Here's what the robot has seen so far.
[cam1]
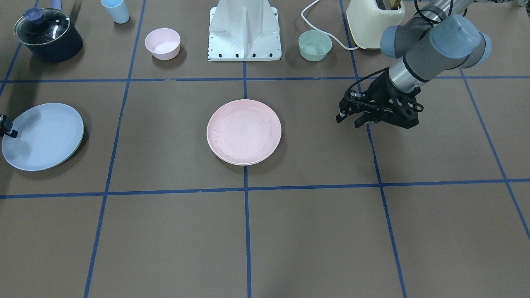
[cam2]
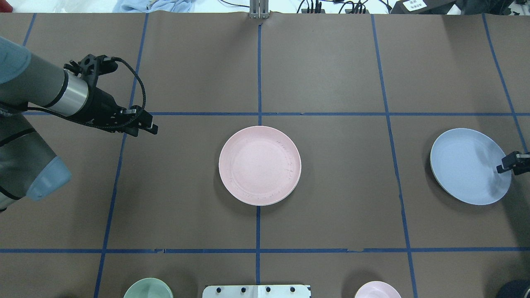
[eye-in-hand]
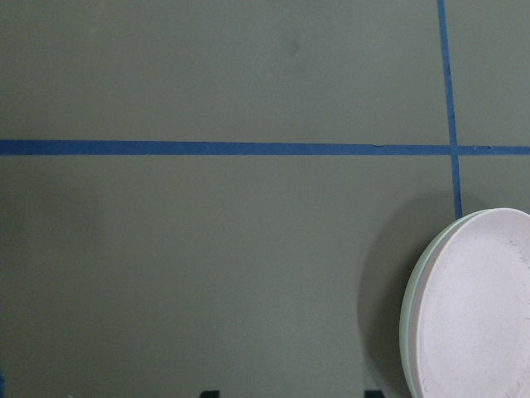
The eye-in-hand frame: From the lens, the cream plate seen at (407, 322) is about 327 millimeters away.
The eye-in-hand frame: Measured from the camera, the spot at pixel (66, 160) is 262 millimeters away.
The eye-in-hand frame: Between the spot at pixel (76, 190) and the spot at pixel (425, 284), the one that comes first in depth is the spot at pixel (76, 190).
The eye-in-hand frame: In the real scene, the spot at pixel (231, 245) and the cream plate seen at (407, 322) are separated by 165 millimeters, point to point.
